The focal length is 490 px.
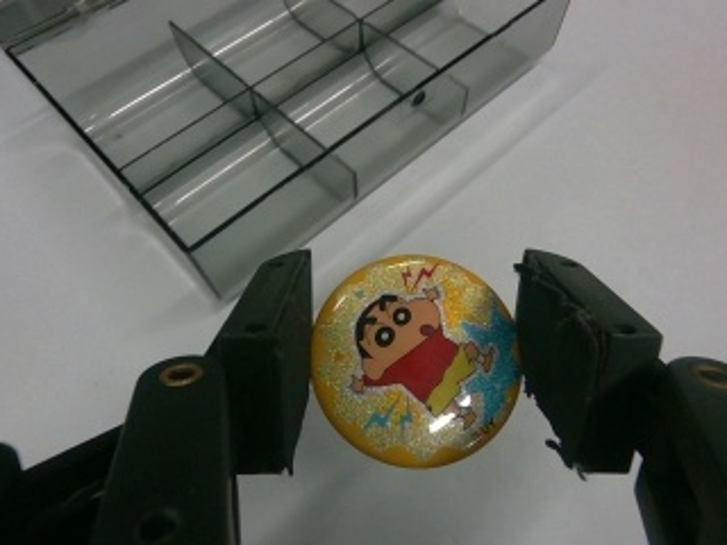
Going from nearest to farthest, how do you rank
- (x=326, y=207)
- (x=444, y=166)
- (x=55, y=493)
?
1. (x=55, y=493)
2. (x=326, y=207)
3. (x=444, y=166)

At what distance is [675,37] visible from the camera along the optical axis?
0.24 metres

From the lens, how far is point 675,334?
0.554 ft

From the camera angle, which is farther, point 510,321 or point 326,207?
point 326,207

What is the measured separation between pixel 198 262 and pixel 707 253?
182 millimetres

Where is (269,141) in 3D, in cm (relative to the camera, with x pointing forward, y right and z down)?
(21.0, -4.0, -5.6)

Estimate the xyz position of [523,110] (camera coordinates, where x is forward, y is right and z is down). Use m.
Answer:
(0.219, 0.071, -0.072)

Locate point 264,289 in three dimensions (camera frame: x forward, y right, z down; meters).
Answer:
(0.087, -0.017, 0.003)

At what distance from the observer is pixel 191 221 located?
196mm

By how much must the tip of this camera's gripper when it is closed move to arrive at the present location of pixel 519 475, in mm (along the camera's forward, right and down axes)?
(40, 37, 61)

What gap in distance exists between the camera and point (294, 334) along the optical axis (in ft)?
0.27

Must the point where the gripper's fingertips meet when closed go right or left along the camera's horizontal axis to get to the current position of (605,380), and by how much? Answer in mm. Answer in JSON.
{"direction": "right", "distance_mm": 23}

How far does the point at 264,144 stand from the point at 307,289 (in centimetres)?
13.1

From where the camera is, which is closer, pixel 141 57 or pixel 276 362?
pixel 276 362

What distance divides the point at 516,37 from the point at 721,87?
0.11m

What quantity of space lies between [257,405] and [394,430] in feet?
0.08

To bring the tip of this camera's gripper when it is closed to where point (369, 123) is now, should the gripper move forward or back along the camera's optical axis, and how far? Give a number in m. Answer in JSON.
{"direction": "forward", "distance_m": 0.047}

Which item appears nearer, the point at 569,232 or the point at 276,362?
the point at 276,362

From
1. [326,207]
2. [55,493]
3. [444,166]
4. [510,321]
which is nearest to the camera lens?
[55,493]

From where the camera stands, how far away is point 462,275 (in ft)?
0.31

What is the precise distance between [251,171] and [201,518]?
6.83 inches

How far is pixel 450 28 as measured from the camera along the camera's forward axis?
244 mm

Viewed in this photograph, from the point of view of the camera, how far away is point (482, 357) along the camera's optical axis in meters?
0.09

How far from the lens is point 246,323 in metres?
0.07

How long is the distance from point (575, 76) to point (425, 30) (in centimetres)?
7.5

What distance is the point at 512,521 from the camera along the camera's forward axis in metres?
0.14

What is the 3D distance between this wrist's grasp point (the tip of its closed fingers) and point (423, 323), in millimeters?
22
